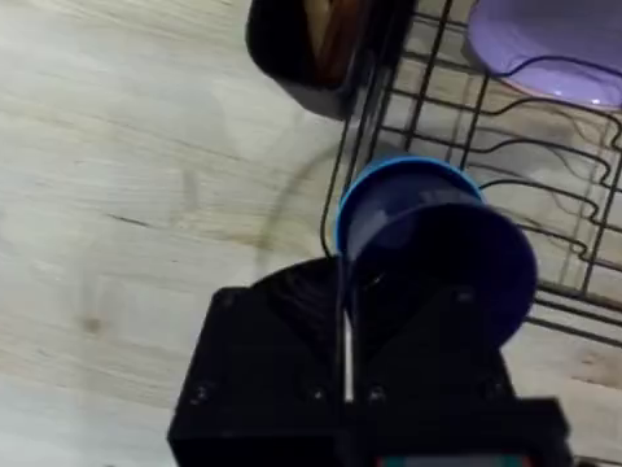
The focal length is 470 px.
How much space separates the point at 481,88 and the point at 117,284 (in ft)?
1.001

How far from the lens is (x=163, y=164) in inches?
14.14

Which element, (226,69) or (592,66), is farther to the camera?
(226,69)

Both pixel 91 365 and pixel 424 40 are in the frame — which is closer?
pixel 424 40

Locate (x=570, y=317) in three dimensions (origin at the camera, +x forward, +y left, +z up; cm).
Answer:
(35.0, -19.8, -6.4)

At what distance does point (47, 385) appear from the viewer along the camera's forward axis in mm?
378

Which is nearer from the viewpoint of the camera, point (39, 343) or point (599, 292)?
point (599, 292)

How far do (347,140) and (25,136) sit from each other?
0.784 feet

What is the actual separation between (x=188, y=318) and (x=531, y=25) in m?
0.309

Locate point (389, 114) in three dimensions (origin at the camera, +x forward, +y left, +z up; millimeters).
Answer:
(345, -58, 88)

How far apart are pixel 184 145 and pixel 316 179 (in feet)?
0.331

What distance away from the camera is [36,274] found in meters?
0.371

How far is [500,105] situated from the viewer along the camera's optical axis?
341mm

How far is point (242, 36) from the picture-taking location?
34.9cm

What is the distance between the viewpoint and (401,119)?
0.345 meters

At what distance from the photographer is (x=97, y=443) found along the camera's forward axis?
14.92 inches

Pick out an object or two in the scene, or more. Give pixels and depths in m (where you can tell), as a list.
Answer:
- black wire rack [569,195]
- bright-blue cup [420,217]
- purple plate [607,47]: 0.281 m
- dark utensil holder [309,38]: 0.266 m

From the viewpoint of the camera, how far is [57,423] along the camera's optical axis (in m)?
0.380
